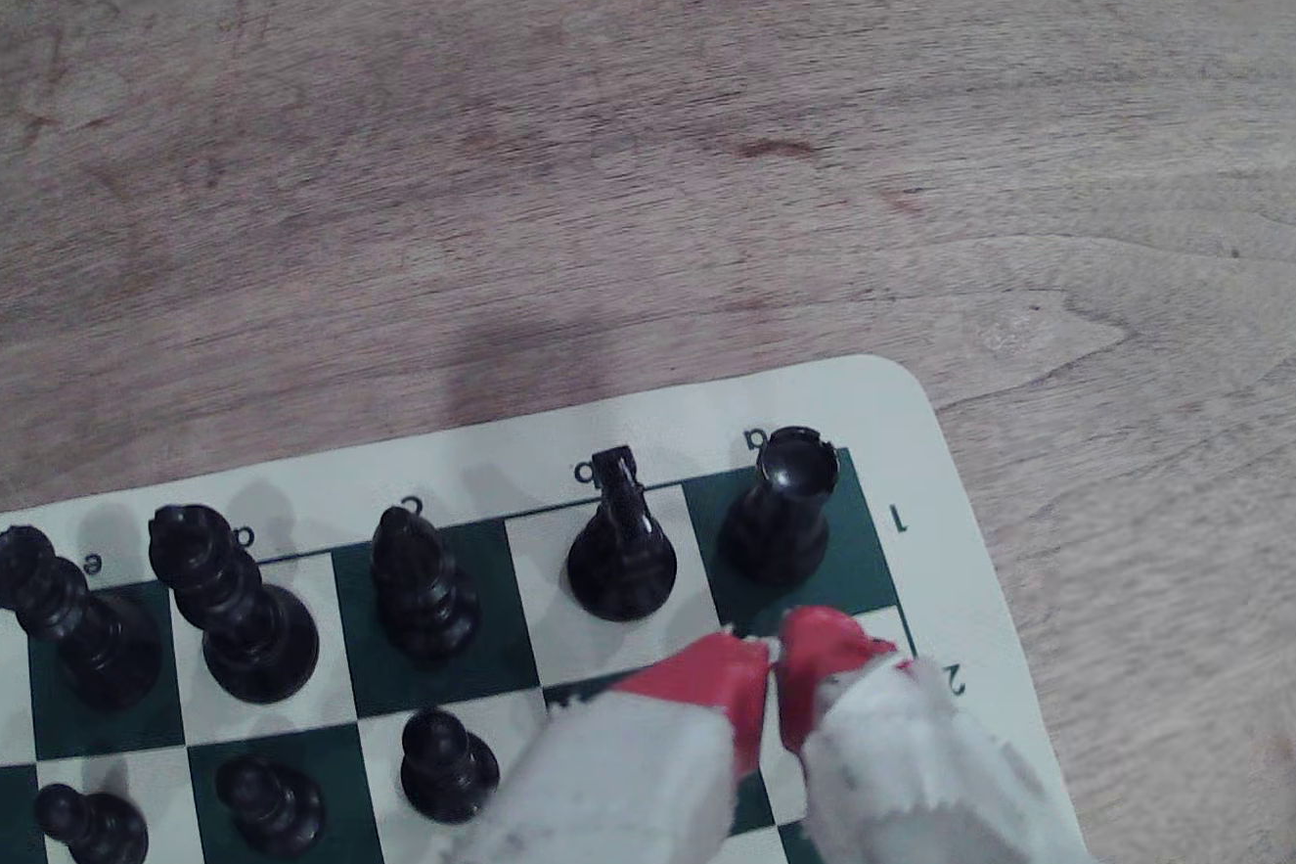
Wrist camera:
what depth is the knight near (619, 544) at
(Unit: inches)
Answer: 9.0
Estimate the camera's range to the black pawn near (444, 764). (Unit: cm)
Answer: 19.9
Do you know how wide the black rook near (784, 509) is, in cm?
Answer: 1.8
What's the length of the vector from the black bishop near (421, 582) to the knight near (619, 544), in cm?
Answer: 4.0
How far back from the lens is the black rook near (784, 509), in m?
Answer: 0.229
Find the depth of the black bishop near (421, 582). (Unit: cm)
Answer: 21.2
